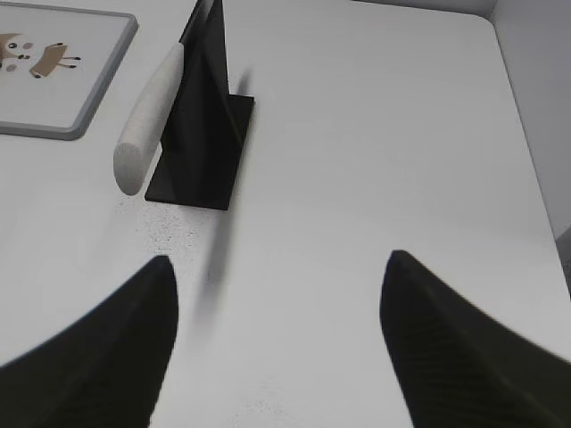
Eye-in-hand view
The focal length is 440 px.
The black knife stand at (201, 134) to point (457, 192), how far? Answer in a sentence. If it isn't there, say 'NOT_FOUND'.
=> The direct distance between the black knife stand at (201, 134) and point (457, 192) works out to 25.5 cm.
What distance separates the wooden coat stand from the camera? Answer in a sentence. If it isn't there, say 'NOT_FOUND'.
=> NOT_FOUND
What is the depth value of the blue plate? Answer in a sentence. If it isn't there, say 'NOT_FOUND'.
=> NOT_FOUND
